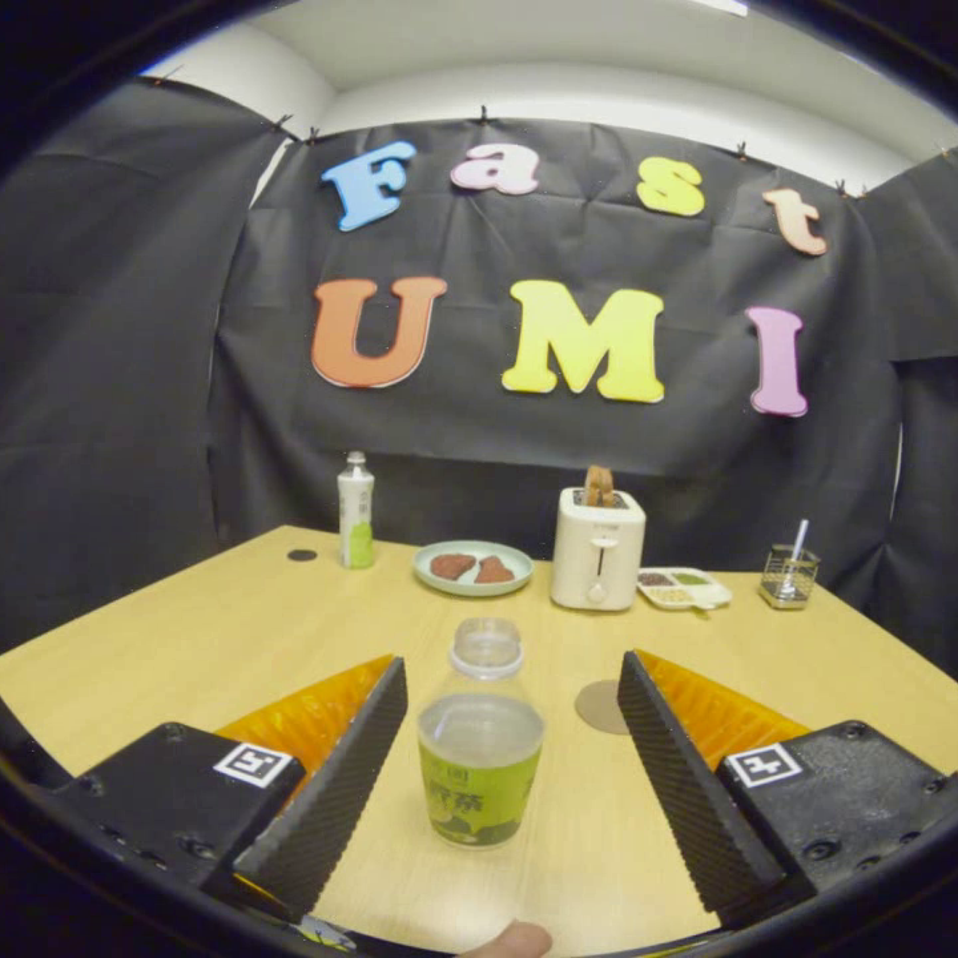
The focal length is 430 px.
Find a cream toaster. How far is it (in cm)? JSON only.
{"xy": [598, 530], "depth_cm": 55.7}
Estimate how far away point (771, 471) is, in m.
0.817
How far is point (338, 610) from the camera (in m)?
0.507
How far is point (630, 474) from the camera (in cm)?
83.4
